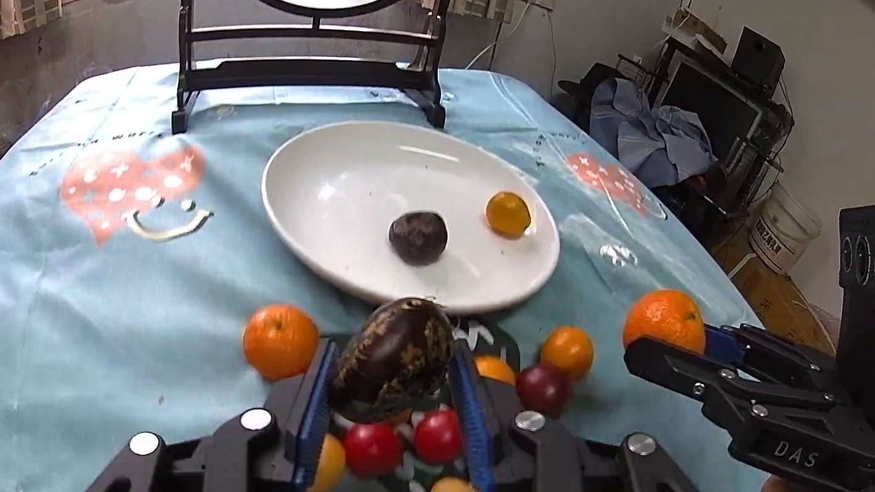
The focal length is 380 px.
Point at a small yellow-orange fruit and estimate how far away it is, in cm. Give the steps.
Position in the image: (508, 212)
Edges: (490, 198), (525, 232)
Size in the image = sqrt((525 - 490)**2 + (232 - 198)**2) = 49 px
Physical size ~ 4.4 cm
Depth = focal length * physical size / size in the image = 380 * 4.4 / 49 = 34.1 cm
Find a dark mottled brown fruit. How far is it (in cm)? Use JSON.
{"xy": [391, 360], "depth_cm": 9.2}
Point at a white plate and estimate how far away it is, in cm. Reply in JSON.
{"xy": [328, 155], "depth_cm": 36.2}
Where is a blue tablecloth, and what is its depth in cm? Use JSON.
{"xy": [80, 323], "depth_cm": 19.1}
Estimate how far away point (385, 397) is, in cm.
9.2
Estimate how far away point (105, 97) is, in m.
0.426
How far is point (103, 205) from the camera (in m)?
0.268
